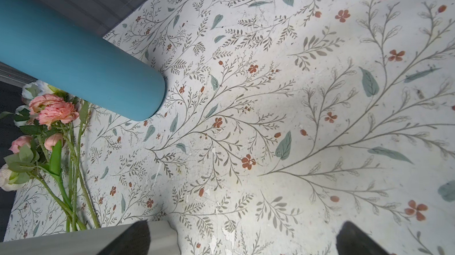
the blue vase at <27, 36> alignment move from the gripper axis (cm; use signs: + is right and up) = [-23.1, 7.1]
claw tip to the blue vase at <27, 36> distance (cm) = 29.4
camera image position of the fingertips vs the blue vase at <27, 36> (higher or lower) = lower
